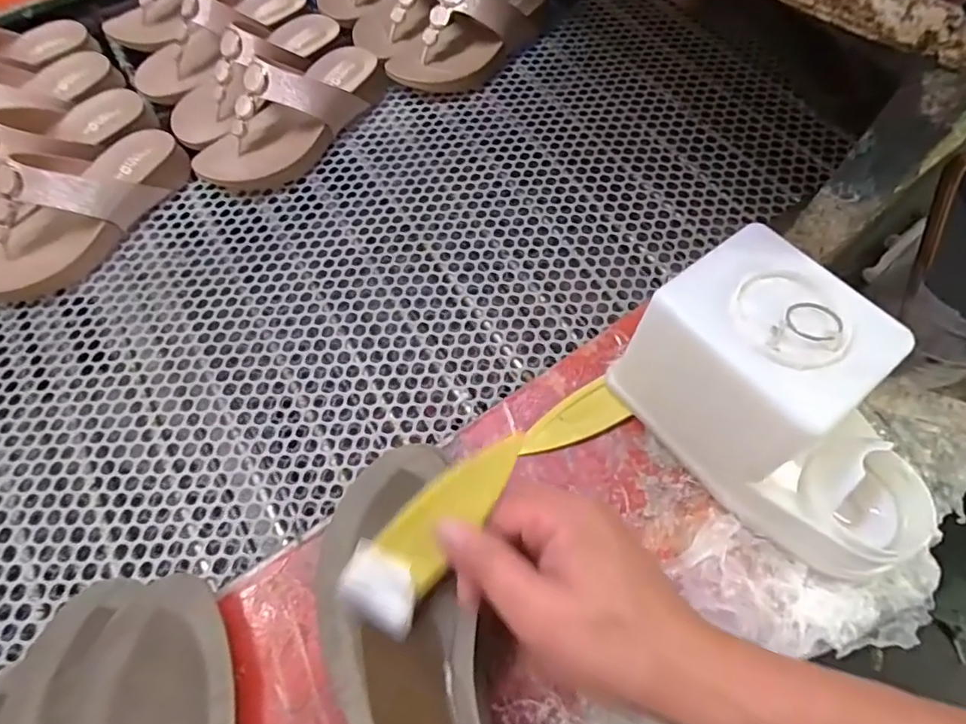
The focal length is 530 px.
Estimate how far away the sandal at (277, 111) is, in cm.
57.3
